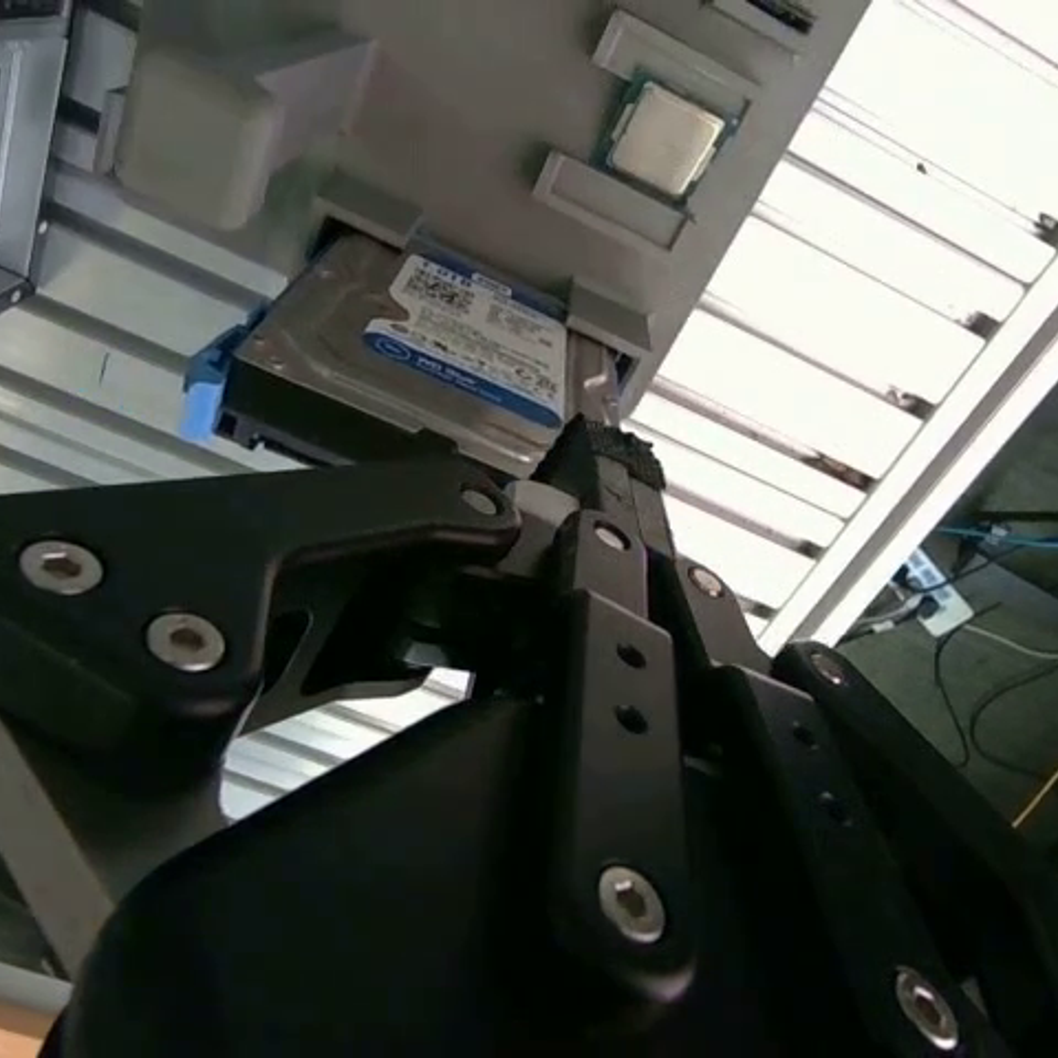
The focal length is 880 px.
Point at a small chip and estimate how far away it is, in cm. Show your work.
Position in the image: (666, 137)
Edge pixels: (620, 118), (708, 163)
Size in the image = √((708 - 620)² + (163 - 118)²) = 99 px
True size ≈ 3.4 cm
Depth = focal length × true size / size in the image = 880 × 3.4 / 99 = 30.2 cm
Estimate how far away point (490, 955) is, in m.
0.063
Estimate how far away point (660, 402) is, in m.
0.368
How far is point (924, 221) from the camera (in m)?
0.325
